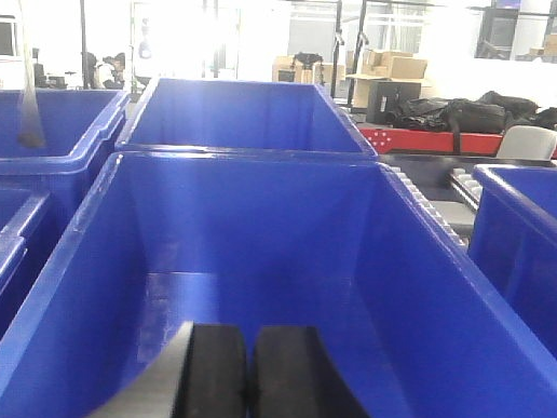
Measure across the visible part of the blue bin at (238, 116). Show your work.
Real span ≈ 34.0 cm
Endpoints: (133, 114), (349, 120)
Apparent span = √((349 - 133)² + (120 - 114)²) = 216 px
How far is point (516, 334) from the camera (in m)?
0.366
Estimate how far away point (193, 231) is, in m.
0.686
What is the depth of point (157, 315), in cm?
62.6
